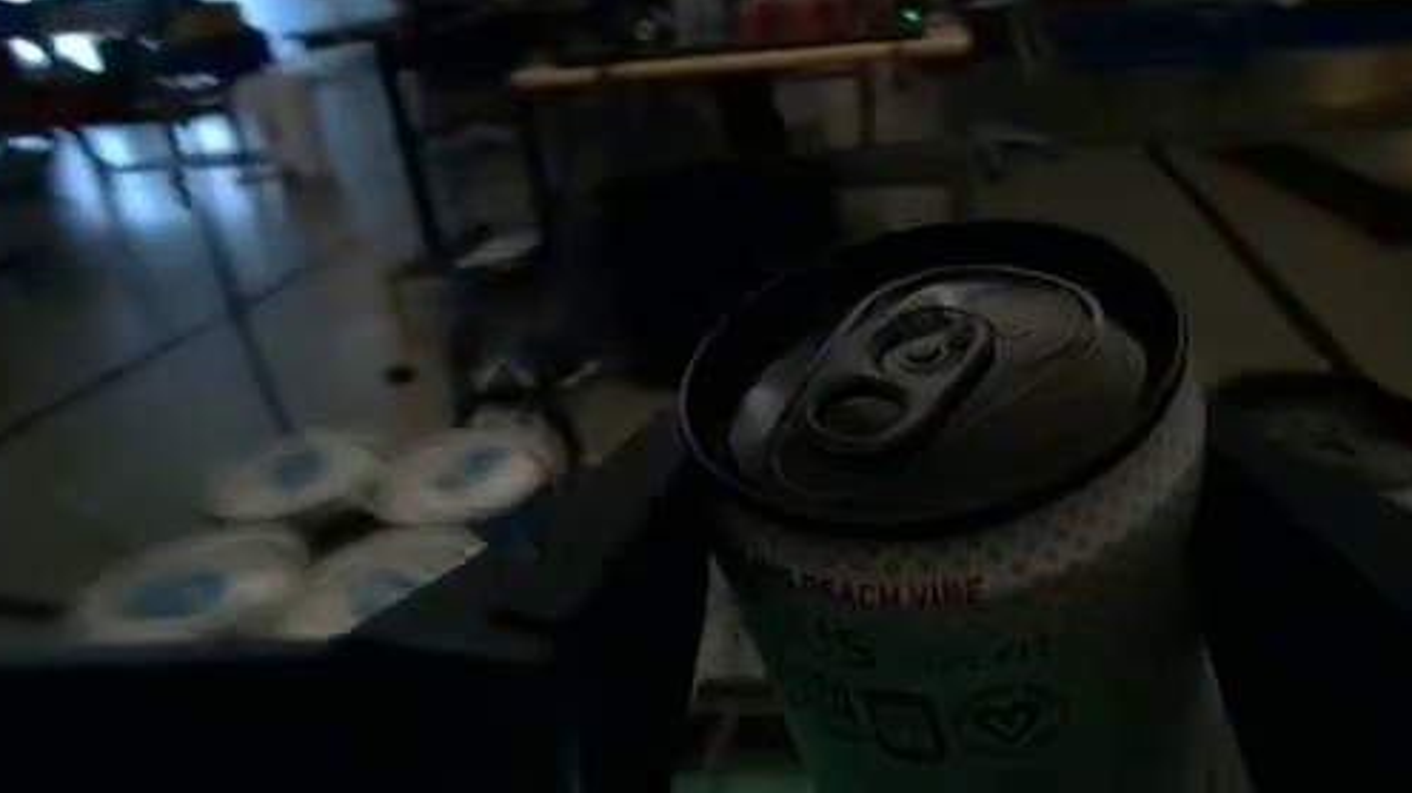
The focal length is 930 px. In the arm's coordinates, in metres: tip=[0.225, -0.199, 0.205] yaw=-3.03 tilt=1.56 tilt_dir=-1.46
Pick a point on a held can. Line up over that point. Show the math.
Held can: pixel (951, 492)
Going straight down, the gripper lands at: (926, 441)
Gap right in the picture ≈ 0.001 m
Gap up in the picture ≈ -0.025 m
Picture right, in the arm's axes = (cos(yaw), sin(yaw)) = (cos(-3.03), sin(-3.03)) = (-0.994, -0.111)
Picture up, in the arm's axes = (-sin(yaw), cos(yaw)) = (0.111, -0.994)
Move = gap right × picture right + gap up × picture up = 0.001 × (-0.994, -0.111) + (-0.025) × (0.111, -0.994) = (-0.004, 0.025) m
Target = tip + move = (0.225, -0.199) + (-0.004, 0.025) = (0.221, -0.174) m
Distance to move = √((-0.004)² + 0.025²) = 0.025 m
Lined up before the move (within 0.02 m)? 0.025 ≥ 0.02, so no
